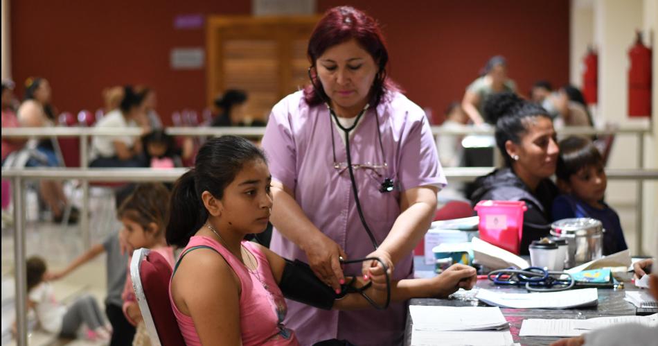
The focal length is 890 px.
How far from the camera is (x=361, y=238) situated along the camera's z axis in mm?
2301

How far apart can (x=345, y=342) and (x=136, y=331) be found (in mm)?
1094

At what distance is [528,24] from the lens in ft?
38.6

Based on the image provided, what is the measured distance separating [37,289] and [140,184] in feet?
4.29

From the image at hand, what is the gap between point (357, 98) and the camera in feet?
7.34

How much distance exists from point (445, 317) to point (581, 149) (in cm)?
130

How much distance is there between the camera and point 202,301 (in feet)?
5.76

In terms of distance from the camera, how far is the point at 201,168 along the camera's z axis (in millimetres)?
1938

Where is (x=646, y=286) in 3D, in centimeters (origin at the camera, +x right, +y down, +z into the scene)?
(77, 28, 215)

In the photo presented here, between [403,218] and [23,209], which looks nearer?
[403,218]

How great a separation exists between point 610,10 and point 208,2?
6.02m

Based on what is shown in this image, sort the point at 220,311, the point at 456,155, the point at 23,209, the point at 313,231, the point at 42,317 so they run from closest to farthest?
the point at 220,311 < the point at 313,231 < the point at 23,209 < the point at 42,317 < the point at 456,155

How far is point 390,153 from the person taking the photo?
2291 mm

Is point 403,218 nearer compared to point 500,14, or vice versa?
point 403,218

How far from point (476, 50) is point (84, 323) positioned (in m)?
8.58

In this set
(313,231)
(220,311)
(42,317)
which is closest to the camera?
(220,311)

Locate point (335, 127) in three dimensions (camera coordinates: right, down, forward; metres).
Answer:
(0.02, -0.12, 2.30)

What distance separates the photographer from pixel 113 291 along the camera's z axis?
3.35 metres

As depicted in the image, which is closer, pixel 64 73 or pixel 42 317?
pixel 42 317

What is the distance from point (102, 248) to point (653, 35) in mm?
3952

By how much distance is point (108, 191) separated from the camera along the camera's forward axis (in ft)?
23.6

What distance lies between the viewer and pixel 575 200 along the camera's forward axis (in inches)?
115

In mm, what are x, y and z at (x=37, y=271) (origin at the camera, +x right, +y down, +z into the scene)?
(-1287, 434, 3910)
